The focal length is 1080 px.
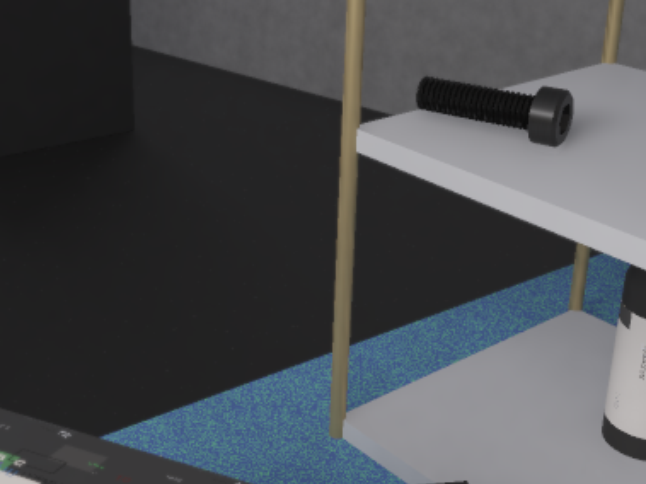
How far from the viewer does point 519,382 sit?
725 millimetres

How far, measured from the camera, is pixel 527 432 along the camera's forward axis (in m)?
0.674

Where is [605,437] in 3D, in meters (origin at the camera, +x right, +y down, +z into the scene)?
(0.171, 0.118, 0.668)

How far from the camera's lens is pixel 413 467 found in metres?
0.636

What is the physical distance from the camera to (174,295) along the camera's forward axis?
102.25 inches

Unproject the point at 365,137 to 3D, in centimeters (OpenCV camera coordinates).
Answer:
(2.3, -5.8, 59.4)

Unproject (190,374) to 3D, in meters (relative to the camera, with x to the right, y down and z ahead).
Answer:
(-0.282, 0.279, 2.279)

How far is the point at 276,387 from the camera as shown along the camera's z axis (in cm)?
73.2

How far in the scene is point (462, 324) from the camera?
2.696 feet

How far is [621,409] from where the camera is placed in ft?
2.131

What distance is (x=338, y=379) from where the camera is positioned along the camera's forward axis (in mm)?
663

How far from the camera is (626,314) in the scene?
2.071 ft
